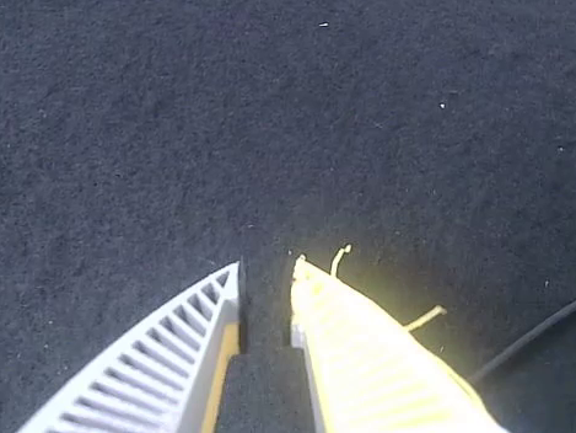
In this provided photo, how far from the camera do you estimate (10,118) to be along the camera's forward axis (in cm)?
23.9

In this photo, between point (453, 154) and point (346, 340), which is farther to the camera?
point (453, 154)

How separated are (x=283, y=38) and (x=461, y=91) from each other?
0.08m

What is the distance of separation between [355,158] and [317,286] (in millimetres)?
100

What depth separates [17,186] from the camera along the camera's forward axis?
22.2cm

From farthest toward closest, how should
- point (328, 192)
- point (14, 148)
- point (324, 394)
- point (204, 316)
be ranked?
1. point (14, 148)
2. point (328, 192)
3. point (204, 316)
4. point (324, 394)

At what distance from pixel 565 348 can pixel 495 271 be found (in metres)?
0.03

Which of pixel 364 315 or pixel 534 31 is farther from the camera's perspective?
pixel 534 31

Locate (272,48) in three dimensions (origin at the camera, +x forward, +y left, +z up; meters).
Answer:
(0.241, 0.007, 0.073)

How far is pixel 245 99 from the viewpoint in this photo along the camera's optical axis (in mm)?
229

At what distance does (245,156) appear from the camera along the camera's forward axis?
0.708 ft

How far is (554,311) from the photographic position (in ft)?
0.58

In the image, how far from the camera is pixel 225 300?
11.5 cm

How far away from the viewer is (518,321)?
178 millimetres

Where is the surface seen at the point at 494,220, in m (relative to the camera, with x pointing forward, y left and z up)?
(0.194, -0.072, -0.001)

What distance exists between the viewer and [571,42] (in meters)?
0.23

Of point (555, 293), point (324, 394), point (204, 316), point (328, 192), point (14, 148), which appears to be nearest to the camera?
point (324, 394)

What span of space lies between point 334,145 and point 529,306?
89mm

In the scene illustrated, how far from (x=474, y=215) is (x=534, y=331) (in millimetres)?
42

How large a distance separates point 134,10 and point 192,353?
8.26 inches

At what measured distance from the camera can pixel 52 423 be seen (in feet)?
0.27

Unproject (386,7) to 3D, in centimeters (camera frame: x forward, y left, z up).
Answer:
(24.7, -4.4, 9.3)

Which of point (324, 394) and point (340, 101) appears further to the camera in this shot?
point (340, 101)
